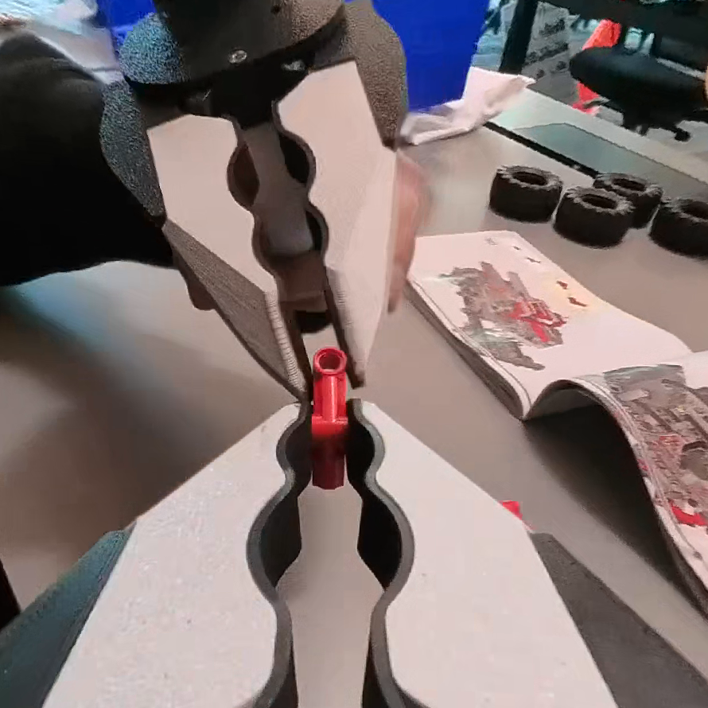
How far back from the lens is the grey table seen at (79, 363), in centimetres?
31.9 centimetres

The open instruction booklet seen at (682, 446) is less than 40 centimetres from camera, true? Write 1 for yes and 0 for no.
1

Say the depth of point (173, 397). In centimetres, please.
30.8 centimetres

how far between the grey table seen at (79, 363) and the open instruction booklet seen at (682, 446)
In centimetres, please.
28.3 centimetres

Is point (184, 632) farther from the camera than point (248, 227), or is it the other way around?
point (248, 227)

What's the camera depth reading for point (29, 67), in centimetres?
31.3 centimetres

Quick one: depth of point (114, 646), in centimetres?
6.9 centimetres

